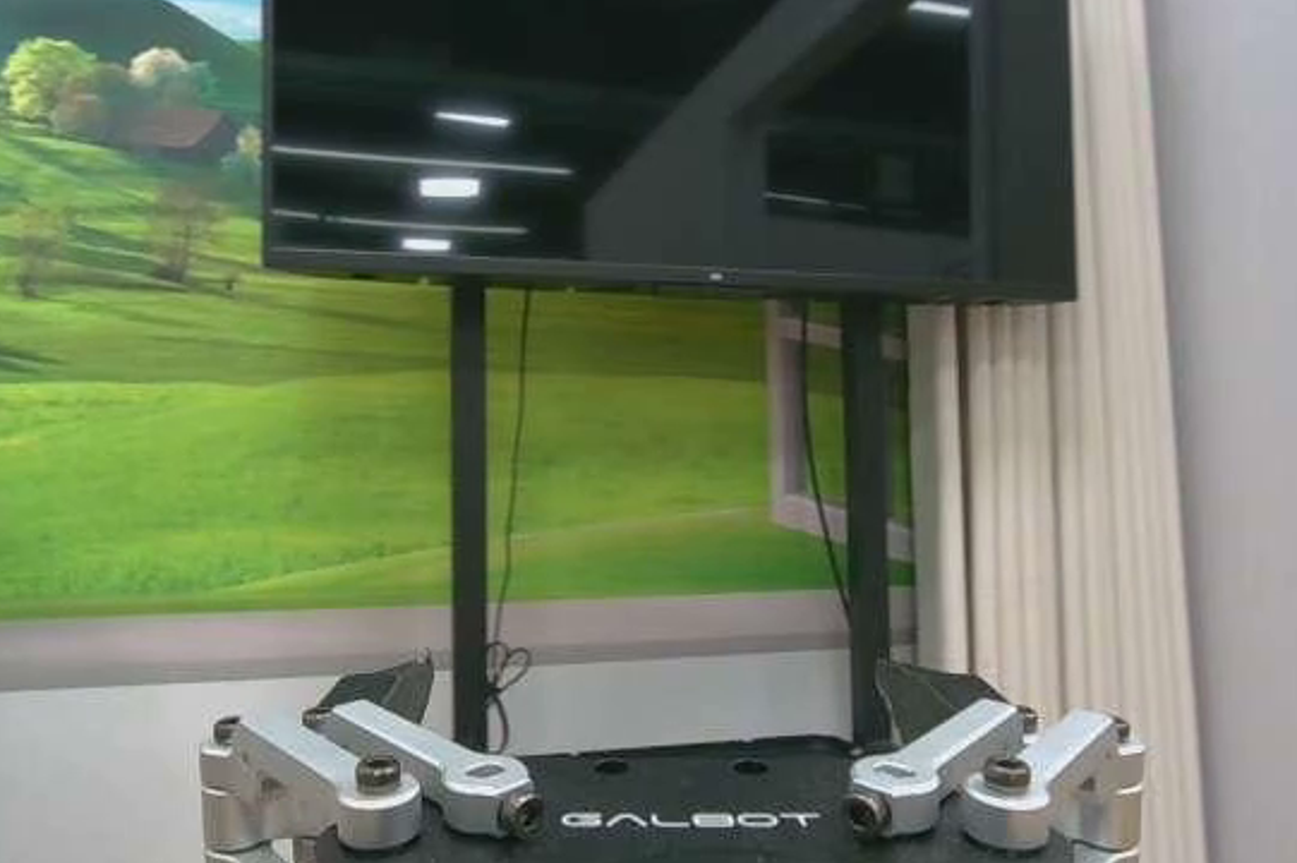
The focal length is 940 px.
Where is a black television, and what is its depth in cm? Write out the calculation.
Location: (648, 73)
Opposite edges: (264, 91), (1065, 91)
Apparent size = 1065 − 264 = 801 px
True size ≈ 94.2 cm
Depth = focal length × true size / apparent size = 940 × 94.2 / 801 = 110.5 cm
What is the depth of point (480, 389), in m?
1.096
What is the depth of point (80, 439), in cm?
113.8
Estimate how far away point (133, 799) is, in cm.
113.1
